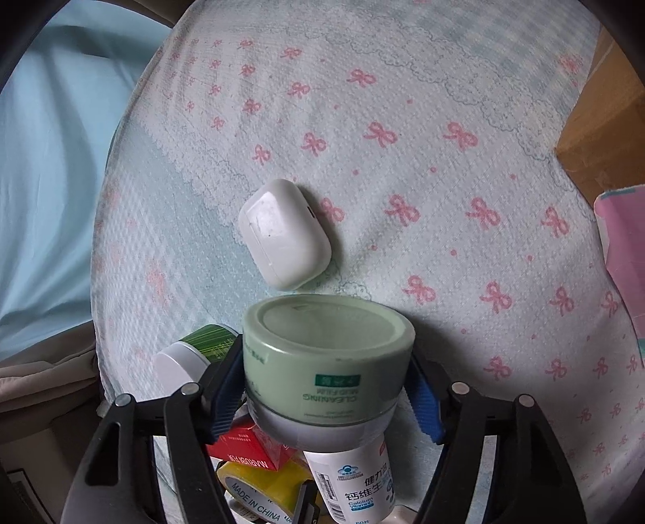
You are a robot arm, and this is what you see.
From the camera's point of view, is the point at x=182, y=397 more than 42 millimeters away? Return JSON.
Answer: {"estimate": true}
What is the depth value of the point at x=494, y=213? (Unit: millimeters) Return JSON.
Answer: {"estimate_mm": 90}
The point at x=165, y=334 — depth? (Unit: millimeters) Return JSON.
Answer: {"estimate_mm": 228}
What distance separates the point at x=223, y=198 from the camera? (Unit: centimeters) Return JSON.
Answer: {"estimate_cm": 15.9}
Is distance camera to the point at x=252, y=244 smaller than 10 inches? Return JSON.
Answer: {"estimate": true}
